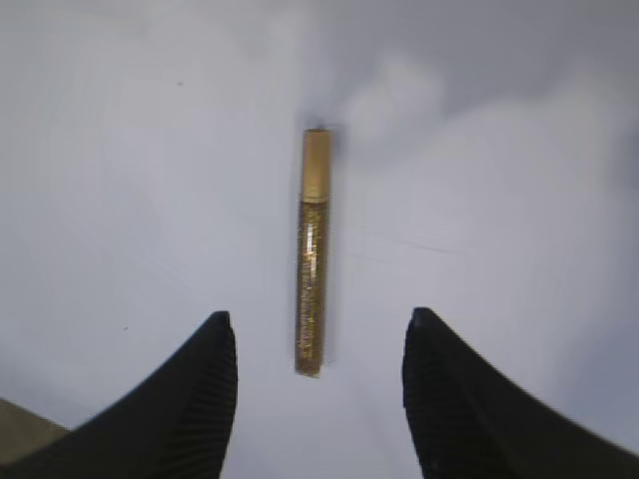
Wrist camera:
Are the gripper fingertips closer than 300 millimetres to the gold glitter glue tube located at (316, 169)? yes
